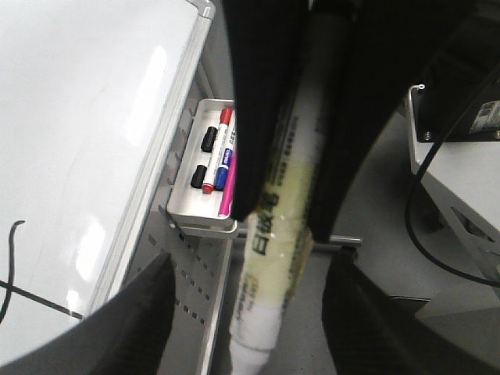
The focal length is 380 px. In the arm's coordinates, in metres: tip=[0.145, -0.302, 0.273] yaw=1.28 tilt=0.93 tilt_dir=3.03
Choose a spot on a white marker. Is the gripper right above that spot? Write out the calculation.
White marker: at (208, 180)
Spot straight below the gripper: (251, 284)
Offset right in the picture ~ -0.124 m
Offset up in the picture ~ 0.233 m
Picture right, in the arm's axes = (cos(yaw), sin(yaw)) = (cos(1.28), sin(1.28)) = (0.287, 0.958)
Picture up, in the arm's axes = (-sin(yaw), cos(yaw)) = (-0.958, 0.287)
Move = offset right * picture right + offset up * picture up = -0.124 * (0.287, 0.958) + 0.233 * (-0.958, 0.287) = (-0.259, -0.052) m
Target = tip + move = (0.145, -0.302) + (-0.259, -0.052) = (-0.114, -0.354) m
Distance to move = sqrt((-0.259)**2 + (-0.052)**2) = 0.264 m
Lined up (within 0.02 m)? 0.264 >= 0.02, so no
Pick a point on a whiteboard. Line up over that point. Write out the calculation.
Whiteboard: at (91, 69)
Spot straight below the gripper: (251, 284)
Offset right in the picture ~ -0.176 m
Offset up in the picture ~ 0.235 m
Picture right, in the arm's axes = (cos(yaw), sin(yaw)) = (cos(1.28), sin(1.28)) = (0.287, 0.958)
Picture up, in the arm's axes = (-sin(yaw), cos(yaw)) = (-0.958, 0.287)
Move = offset right * picture right + offset up * picture up = -0.176 * (0.287, 0.958) + 0.235 * (-0.958, 0.287) = (-0.276, -0.101) m
Target = tip + move = (0.145, -0.302) + (-0.276, -0.101) = (-0.131, -0.403) m
Distance to move = sqrt((-0.276)**2 + (-0.101)**2) = 0.294 m
Already lined up (within 0.02 m)? 0.294 >= 0.02, so no
